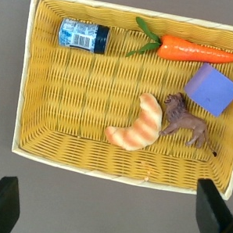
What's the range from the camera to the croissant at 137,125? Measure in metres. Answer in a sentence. The distance between the lens and the croissant at 137,125 is 0.468 metres.
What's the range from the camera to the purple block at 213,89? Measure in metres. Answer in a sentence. The distance between the lens and the purple block at 213,89 is 0.437 metres.
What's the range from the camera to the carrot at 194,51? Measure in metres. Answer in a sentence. The distance between the lens and the carrot at 194,51 is 0.451 metres.
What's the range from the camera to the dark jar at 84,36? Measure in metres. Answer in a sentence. The distance between the lens and the dark jar at 84,36 is 0.427 metres.
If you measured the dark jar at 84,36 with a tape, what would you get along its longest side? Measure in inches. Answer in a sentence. Judging from the image, the dark jar at 84,36 is about 2.7 inches long.
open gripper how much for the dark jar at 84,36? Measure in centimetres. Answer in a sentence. The dark jar at 84,36 measures 3.7 centimetres across.
